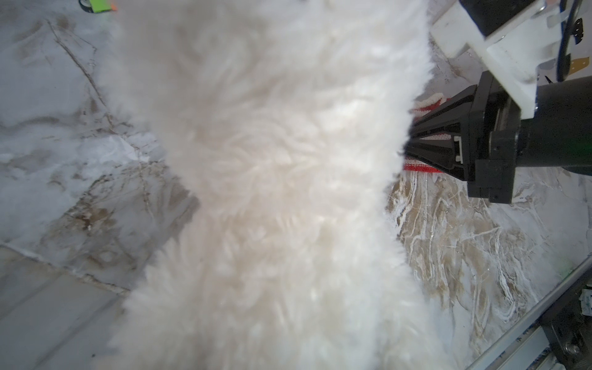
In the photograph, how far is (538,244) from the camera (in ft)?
0.990

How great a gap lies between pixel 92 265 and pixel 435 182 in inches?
14.13

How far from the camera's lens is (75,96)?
17.3 centimetres

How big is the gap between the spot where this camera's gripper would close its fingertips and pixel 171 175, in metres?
0.151

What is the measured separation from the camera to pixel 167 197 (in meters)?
0.176

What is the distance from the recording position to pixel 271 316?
61 mm

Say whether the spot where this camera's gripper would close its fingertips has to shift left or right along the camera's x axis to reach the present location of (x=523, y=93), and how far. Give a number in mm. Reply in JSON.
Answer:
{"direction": "right", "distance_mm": 152}

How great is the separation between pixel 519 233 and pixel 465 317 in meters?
0.160

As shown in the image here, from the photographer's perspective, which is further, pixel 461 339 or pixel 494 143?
pixel 461 339

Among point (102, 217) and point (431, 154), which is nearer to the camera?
point (102, 217)

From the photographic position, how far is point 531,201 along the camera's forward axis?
32.1cm

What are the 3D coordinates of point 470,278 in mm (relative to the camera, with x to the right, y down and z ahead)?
(217, 94, 251)

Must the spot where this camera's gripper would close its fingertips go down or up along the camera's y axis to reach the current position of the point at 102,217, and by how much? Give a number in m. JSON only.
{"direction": "up", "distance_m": 0.035}

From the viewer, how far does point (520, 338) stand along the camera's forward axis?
255 millimetres

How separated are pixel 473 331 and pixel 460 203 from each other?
14.2 cm

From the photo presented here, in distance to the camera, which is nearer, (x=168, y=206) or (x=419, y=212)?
(x=168, y=206)

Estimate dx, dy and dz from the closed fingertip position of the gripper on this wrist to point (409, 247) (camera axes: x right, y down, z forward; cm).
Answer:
(13.4, 0.5, 14.1)

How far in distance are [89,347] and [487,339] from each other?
38.1 cm

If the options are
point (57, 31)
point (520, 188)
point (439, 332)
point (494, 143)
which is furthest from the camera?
point (520, 188)

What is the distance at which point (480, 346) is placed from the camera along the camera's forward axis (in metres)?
0.234

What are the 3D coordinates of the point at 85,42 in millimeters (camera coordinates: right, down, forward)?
(-183, -127, 185)

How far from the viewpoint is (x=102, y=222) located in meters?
0.159

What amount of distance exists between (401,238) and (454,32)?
0.177m

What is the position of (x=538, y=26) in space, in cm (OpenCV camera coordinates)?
(15.1, -9.7, 12.8)

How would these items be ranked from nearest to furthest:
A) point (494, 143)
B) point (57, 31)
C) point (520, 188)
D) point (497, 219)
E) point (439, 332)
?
point (494, 143) → point (57, 31) → point (439, 332) → point (497, 219) → point (520, 188)

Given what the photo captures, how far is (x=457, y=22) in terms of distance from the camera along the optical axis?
0.137 meters

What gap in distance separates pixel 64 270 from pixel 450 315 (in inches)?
14.04
